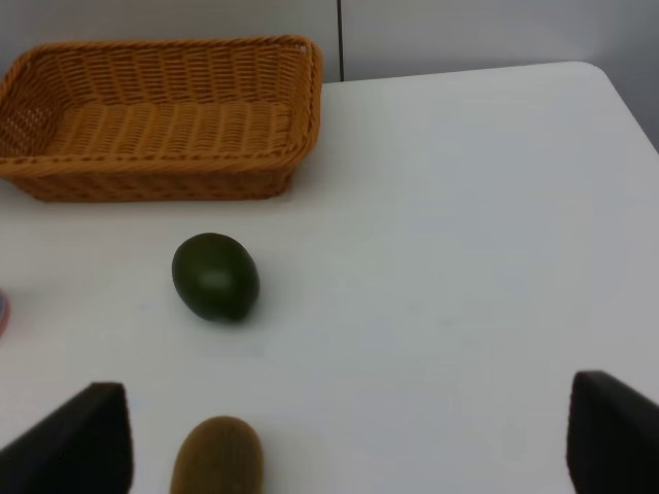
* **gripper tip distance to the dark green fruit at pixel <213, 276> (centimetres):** 32.1
